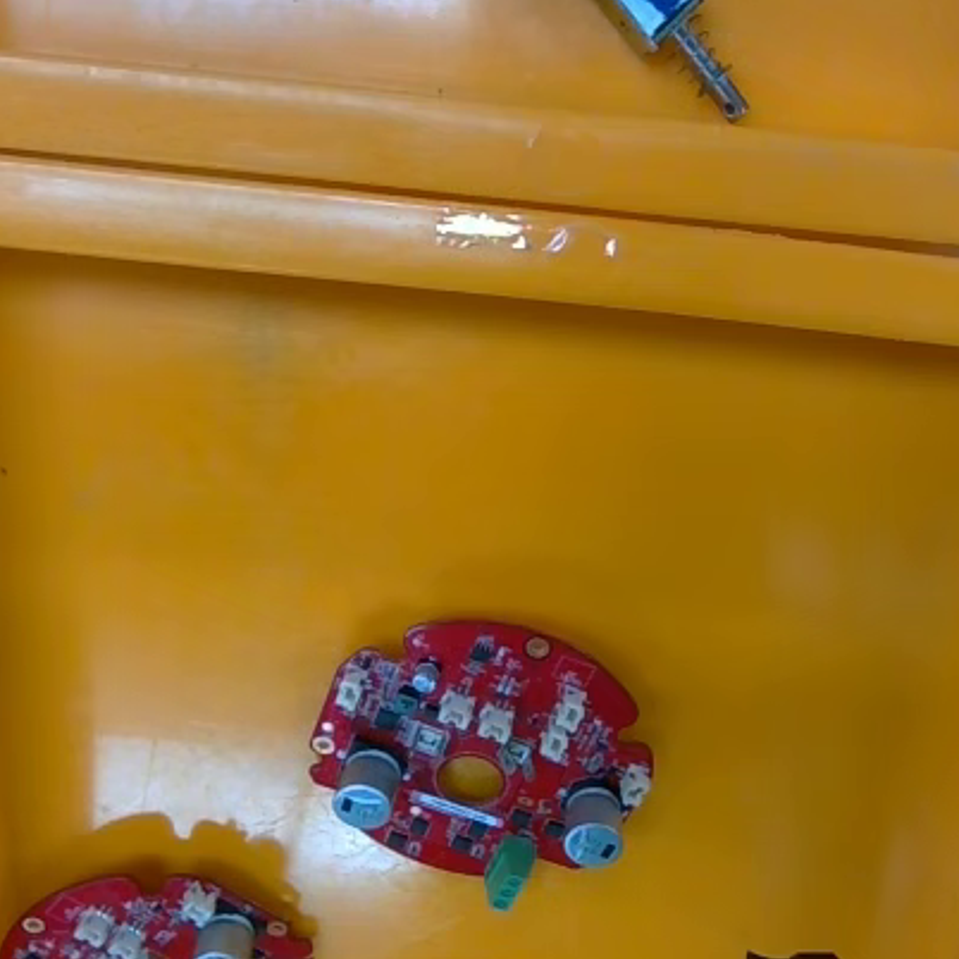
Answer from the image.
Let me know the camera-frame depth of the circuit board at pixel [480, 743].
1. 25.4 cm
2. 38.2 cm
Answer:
1
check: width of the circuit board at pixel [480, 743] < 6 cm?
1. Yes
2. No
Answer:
2
